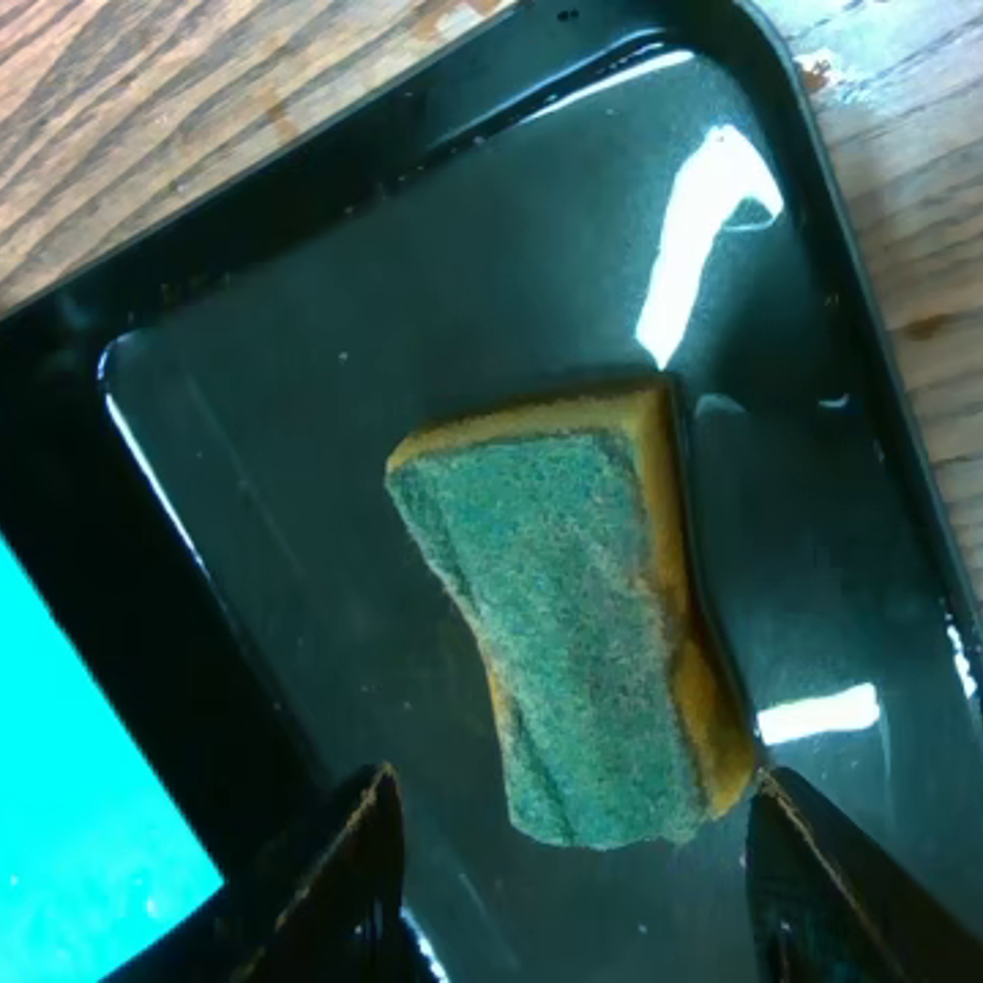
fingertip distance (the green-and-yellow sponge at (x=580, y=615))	8 centimeters.
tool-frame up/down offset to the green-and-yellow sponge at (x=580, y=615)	Down 3 centimeters.
